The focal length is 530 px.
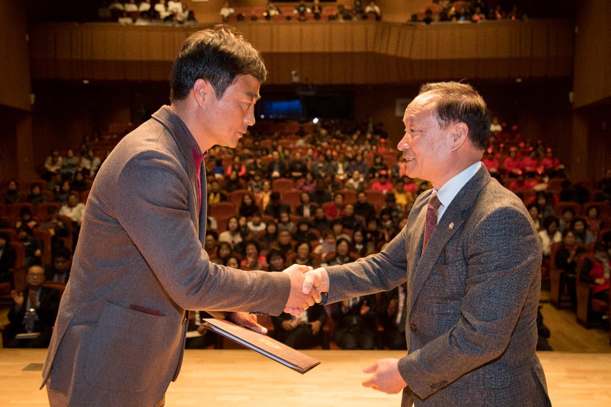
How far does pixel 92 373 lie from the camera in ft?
4.20

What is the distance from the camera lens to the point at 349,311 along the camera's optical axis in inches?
178

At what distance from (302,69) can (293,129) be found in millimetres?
3019

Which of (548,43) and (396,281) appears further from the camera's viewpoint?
(548,43)

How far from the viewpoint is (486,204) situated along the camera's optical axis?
4.58 ft

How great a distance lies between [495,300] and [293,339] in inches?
123

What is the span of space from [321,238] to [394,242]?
5.04 m

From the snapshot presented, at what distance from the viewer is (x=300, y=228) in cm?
710

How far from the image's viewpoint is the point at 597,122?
12.5 m

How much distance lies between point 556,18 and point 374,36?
14.9 feet

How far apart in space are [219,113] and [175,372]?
2.39ft

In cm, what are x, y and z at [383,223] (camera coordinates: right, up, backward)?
(109, -28, -750)

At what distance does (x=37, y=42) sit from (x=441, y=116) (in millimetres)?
14394

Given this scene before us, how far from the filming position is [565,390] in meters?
3.11

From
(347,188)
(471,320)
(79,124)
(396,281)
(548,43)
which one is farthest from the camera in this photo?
(79,124)

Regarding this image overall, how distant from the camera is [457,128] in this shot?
1.49m

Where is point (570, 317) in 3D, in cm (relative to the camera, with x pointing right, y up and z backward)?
(279, -120, -562)

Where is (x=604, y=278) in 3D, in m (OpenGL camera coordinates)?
(2.91, -0.73, -5.18)

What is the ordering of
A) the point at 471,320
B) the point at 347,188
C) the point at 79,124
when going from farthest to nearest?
the point at 79,124 > the point at 347,188 > the point at 471,320

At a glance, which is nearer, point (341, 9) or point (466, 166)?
point (466, 166)

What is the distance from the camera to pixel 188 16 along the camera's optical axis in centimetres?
1481

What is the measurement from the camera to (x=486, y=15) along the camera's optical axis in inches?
563

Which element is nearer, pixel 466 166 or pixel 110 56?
pixel 466 166
